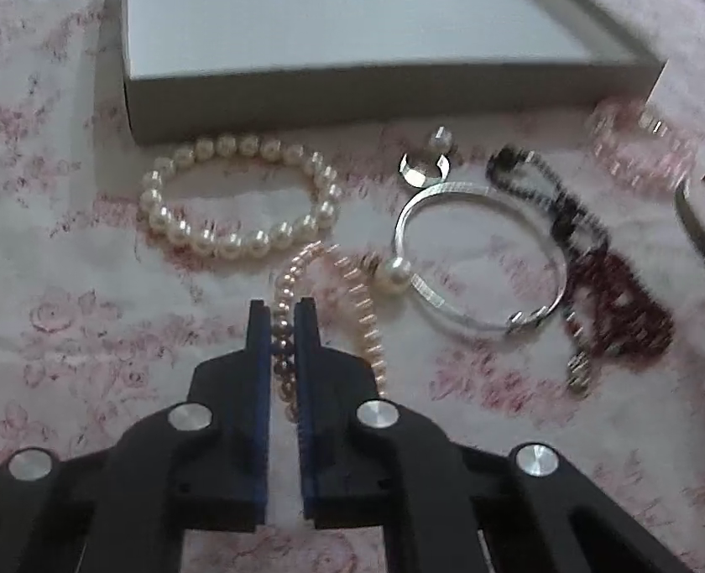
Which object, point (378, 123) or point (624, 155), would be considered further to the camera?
point (624, 155)

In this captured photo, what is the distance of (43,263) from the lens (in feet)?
0.52

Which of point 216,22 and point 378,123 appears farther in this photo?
point 216,22

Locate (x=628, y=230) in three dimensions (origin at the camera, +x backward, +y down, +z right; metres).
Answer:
(-0.225, -0.021, 0.135)

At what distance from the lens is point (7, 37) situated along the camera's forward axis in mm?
226

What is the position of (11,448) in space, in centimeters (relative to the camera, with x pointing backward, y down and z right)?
(-12.4, 5.3, -9.7)

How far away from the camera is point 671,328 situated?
0.19 metres

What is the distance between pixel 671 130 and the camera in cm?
28.9

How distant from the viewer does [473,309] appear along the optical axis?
18.5cm

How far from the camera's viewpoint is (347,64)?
195 millimetres

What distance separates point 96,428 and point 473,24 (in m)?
0.32

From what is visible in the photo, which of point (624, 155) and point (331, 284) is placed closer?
point (331, 284)

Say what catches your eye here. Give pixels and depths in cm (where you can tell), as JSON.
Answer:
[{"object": "pink pearl necklace", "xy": [360, 306]}, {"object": "small ring", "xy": [425, 168]}, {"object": "empty grey tray", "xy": [352, 101], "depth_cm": 21.4}, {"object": "white pearl bracelet", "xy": [242, 197]}, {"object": "silver bangle", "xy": [482, 260]}]

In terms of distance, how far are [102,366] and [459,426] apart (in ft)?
0.37

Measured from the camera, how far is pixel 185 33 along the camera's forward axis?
24.6 centimetres

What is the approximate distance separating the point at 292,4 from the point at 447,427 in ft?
0.85

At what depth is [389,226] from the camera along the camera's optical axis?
0.20 meters

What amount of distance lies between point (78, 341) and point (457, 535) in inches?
5.31
